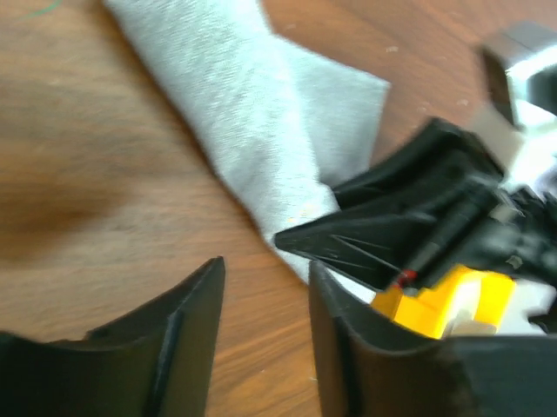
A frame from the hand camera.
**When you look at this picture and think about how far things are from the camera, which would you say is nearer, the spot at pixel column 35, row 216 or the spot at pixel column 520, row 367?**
the spot at pixel column 520, row 367

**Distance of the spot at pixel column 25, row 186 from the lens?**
~138 mm

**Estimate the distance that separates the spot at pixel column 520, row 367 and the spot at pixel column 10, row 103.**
~167 mm

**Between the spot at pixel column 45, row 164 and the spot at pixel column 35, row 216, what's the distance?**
~23 mm

